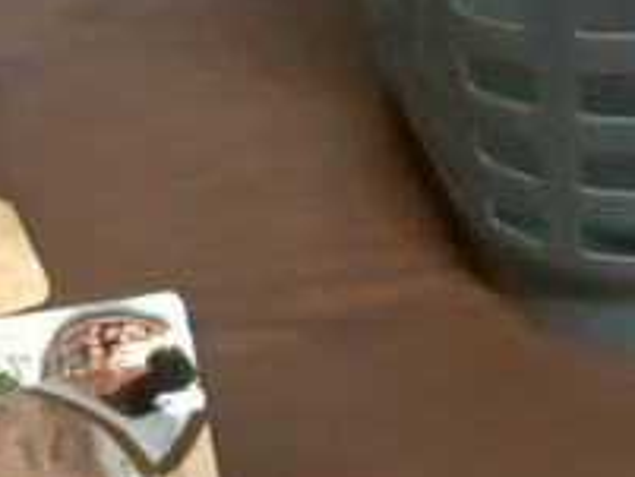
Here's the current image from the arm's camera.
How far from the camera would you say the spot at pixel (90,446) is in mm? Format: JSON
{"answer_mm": 282}
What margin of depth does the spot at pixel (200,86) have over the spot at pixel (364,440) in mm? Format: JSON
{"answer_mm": 155}
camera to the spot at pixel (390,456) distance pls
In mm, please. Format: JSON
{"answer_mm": 296}
